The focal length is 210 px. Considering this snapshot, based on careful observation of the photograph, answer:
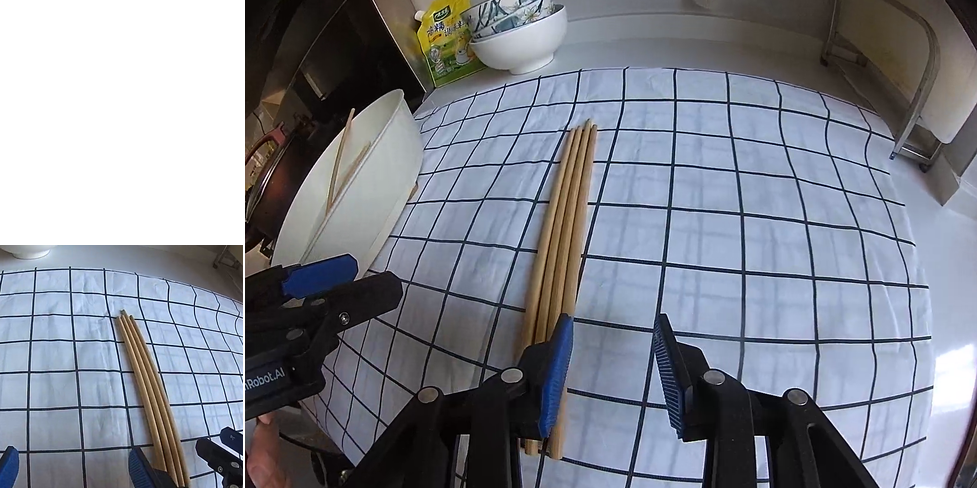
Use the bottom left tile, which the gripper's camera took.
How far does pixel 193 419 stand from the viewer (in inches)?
8.61

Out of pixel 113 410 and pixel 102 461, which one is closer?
pixel 102 461

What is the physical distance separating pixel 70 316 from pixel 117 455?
0.541 feet

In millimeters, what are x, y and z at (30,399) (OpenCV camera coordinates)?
(-83, 30, 178)

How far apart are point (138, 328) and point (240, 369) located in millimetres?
171

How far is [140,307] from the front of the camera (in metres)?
0.286

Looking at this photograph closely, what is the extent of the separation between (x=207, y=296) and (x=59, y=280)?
23.0 centimetres

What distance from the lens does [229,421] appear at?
0.234 meters

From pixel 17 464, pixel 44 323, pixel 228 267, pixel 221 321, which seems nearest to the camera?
pixel 17 464

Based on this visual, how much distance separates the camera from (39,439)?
16.2 centimetres

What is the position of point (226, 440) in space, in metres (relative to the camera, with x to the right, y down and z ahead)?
(0.112, 0.069, 0.190)

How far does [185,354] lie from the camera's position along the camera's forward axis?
26.6 centimetres

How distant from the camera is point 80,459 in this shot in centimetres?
16.4

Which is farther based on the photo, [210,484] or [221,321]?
[221,321]

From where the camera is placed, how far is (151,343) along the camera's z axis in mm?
257

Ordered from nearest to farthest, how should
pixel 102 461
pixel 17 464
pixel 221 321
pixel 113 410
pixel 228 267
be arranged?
pixel 17 464, pixel 102 461, pixel 113 410, pixel 221 321, pixel 228 267

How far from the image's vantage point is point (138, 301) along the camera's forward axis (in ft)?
0.948

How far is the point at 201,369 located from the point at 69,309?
0.597 ft

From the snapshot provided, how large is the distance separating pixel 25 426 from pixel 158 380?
0.141 meters

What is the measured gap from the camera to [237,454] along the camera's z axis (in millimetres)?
200

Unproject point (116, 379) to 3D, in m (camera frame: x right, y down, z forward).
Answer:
(-0.005, 0.013, 0.215)

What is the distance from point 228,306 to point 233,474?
0.289 meters

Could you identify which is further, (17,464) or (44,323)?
(44,323)
